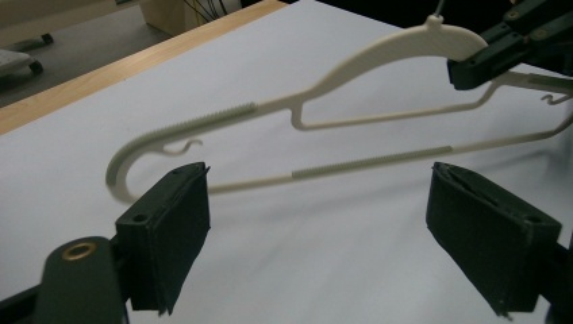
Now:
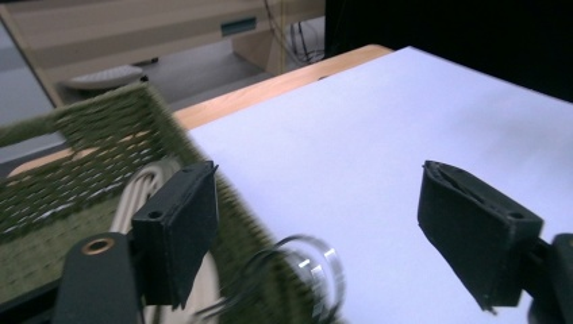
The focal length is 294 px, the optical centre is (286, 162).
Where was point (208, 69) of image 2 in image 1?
[117, 46]
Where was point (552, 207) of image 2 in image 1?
hidden
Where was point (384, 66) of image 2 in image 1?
[269, 24]
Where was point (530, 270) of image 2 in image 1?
on the gripper
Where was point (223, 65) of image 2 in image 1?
[135, 40]
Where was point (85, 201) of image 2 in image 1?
out of view
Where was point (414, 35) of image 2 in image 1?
out of view
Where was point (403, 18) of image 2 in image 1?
out of view
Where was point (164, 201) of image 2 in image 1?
on the gripper
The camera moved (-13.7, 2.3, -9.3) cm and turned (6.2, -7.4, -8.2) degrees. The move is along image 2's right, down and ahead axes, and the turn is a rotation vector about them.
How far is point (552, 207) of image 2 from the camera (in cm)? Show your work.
Same point in image 1: hidden, so can't triangulate
Estimated depth ~ 33.9 cm
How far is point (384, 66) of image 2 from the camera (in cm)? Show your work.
Same point in image 1: (269, 24)
Lens distortion: small
Corrected for the turn = (269, 24) rotated by (-6.2, 7.4, 8.2) degrees = (324, 62)
Shift in x = 324 - 384 = -60 px
Pixels from centre = 324 - 286 = 38 px
Depth = (focal length * move right - pixels from centre * move ahead) / shift = (294 * (-13.7) - 38 * (-9.3)) / (-60) = (-4027.8 - (-353.4)) / (-60) = -3674.4 / (-60) = 61.2 cm
